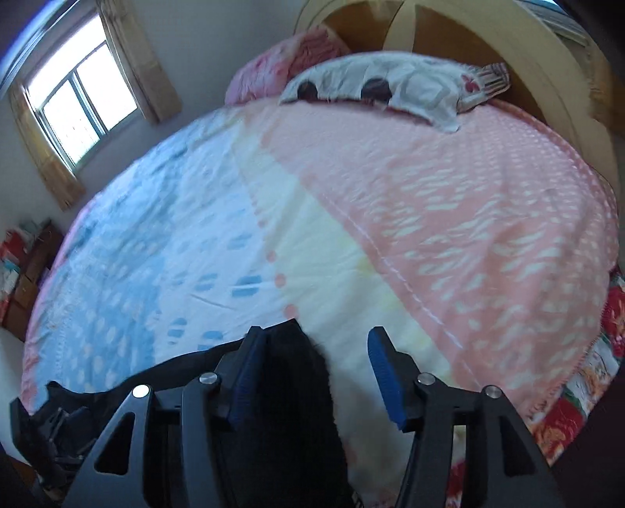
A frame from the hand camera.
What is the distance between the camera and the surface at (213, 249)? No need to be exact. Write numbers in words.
Ten inches.

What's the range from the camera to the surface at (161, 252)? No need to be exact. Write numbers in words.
Thirteen inches.

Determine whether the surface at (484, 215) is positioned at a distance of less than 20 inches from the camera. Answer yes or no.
Yes.

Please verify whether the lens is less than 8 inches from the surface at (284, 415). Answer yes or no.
Yes.

